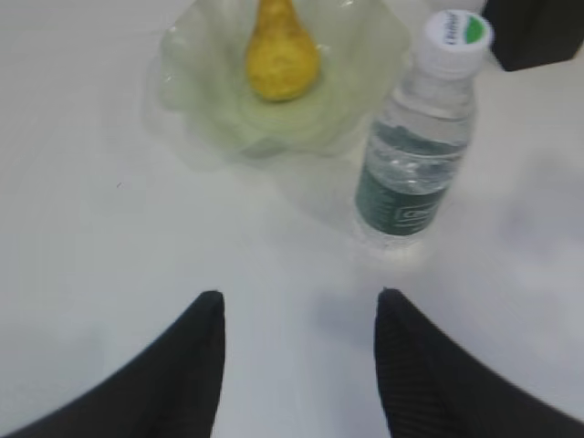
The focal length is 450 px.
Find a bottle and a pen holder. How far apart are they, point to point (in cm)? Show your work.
Bottle: at (415, 155), depth ≈ 24.9 cm
Pen holder: at (538, 31), depth ≈ 40.0 cm
Gap in the image plane ≈ 19.5 cm
Depth gap = 40.0 − 24.9 = 15.1 cm
Straight-line distance = √(gap in the image plane² + depth gap²) = √(19.5² + 15.1²) = 24.7 cm
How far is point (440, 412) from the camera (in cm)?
7.5
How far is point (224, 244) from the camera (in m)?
0.349
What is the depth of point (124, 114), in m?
0.425
